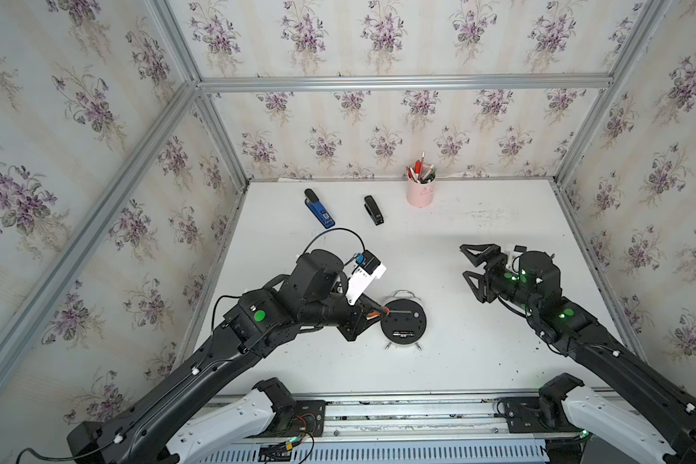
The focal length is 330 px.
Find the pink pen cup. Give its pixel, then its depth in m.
(420, 188), 1.085 m
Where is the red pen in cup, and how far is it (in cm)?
(418, 164), 109.1 cm
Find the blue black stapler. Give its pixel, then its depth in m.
(322, 214), 1.082 m
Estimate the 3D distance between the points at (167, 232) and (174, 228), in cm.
2.3
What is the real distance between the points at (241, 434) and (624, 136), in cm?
117.4
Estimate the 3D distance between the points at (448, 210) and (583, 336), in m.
0.649
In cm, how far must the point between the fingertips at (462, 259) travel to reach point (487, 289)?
10.1
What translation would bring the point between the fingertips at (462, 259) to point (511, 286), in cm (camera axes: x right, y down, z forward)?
7.1, 3.6, -12.3
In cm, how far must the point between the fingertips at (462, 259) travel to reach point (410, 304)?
20.2
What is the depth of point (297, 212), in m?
1.131
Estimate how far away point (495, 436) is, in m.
0.730
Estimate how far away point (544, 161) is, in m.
1.228
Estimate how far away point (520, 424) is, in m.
0.738
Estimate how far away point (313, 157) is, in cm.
119.0
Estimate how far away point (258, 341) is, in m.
0.441
